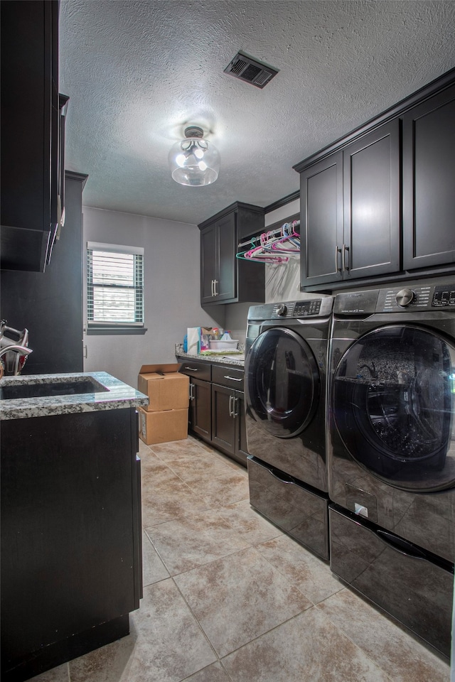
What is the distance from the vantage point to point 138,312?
397 cm

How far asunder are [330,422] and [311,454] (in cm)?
25

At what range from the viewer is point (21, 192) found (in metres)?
1.05

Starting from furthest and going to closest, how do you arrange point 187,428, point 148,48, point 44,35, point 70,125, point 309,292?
point 187,428 → point 309,292 → point 70,125 → point 148,48 → point 44,35

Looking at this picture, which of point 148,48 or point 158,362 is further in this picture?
point 158,362

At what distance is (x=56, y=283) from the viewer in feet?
8.59

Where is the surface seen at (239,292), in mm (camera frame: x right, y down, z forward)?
(128, -501, 3609)

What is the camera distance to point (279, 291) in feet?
11.6

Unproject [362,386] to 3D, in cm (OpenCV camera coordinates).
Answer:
(59, 20, 153)

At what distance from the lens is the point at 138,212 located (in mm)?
3791

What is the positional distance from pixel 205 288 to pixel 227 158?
175 centimetres

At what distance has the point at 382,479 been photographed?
1446 mm

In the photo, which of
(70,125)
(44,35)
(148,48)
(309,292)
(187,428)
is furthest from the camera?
(187,428)

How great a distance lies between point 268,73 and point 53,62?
1.09m

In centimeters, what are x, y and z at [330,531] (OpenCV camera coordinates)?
(50, 93, 171)

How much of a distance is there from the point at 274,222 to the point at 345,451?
2476 mm

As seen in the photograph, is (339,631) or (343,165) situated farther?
(343,165)

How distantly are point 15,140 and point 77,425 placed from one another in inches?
36.2

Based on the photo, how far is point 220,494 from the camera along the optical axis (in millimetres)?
2518

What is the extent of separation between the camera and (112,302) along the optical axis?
381 cm

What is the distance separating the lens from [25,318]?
253 centimetres

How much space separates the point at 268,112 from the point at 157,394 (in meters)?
2.61

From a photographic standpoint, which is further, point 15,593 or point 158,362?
point 158,362
